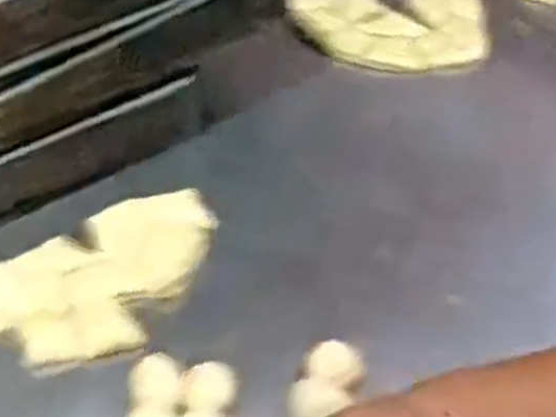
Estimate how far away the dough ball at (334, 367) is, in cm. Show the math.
Edges: (302, 365), (365, 365)
Physical size: about 4.1 cm
Size in the image = 365 - 302 = 63 px
Focal length: about 830 px
Distance = focal length * physical size / size in the image = 830 * 4.1 / 63 = 54.0 cm
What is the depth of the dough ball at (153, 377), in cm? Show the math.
Edges: (161, 352), (161, 408)
Physical size: about 3.7 cm
Size in the image = 408 - 352 = 56 px
Distance = focal length * physical size / size in the image = 830 * 3.7 / 56 = 54.8 cm
